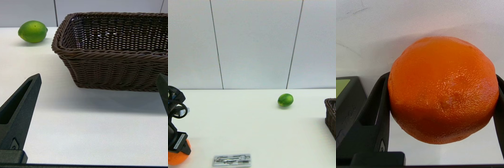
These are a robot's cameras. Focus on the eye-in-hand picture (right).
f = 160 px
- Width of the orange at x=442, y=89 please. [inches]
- 2.5 inches
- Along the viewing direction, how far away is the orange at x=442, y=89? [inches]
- 3.1 inches
